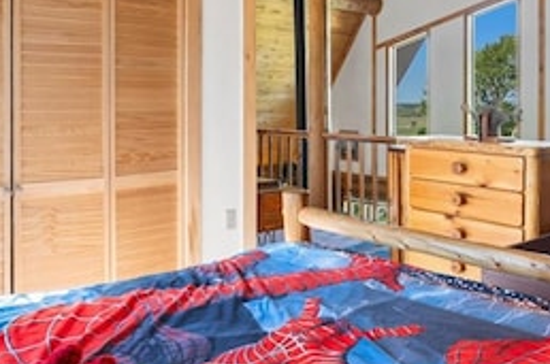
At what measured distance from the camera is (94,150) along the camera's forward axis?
296 centimetres

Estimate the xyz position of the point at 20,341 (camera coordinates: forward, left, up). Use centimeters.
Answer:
(151, 60, -37)

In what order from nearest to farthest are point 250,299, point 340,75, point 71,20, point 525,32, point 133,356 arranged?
point 133,356 → point 250,299 → point 71,20 → point 525,32 → point 340,75

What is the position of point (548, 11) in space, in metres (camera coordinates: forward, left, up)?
(6.75, -3.03, 1.91)

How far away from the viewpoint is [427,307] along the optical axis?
1.73 meters

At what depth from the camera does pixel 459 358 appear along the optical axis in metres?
1.41

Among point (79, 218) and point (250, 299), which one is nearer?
point (250, 299)

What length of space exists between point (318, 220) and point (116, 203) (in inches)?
44.0

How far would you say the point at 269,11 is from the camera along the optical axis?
696 cm

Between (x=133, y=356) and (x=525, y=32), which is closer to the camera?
(x=133, y=356)

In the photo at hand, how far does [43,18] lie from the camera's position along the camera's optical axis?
2.71 meters

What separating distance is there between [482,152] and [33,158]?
2.32 m

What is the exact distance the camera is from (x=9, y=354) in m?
1.45

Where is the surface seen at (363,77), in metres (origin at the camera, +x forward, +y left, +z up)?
(8.61, -1.23, 1.50)

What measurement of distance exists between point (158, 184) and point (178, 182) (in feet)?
0.39

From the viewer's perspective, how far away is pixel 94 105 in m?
2.93

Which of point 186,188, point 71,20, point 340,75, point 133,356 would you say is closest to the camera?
point 133,356

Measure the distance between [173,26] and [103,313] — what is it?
192 centimetres

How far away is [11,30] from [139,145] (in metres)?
0.83

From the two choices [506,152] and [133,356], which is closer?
[133,356]

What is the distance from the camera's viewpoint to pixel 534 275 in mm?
1923

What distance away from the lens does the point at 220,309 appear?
1.72m

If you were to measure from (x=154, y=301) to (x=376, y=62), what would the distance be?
23.6ft
